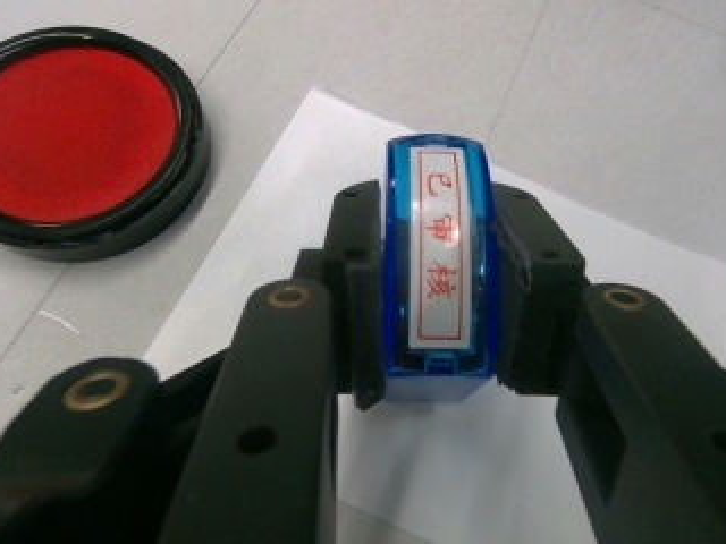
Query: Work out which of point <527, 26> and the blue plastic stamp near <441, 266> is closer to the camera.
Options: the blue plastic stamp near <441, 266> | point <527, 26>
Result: the blue plastic stamp near <441, 266>
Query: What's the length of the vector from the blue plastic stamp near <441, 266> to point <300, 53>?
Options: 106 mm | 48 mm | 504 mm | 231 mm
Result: 106 mm
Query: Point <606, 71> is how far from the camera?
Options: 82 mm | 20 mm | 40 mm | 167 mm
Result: 167 mm
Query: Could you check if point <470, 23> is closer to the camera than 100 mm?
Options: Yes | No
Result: No
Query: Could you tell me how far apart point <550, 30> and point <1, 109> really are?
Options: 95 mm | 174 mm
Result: 174 mm
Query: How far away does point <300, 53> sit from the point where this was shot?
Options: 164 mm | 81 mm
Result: 164 mm
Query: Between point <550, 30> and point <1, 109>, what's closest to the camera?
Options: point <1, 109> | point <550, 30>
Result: point <1, 109>
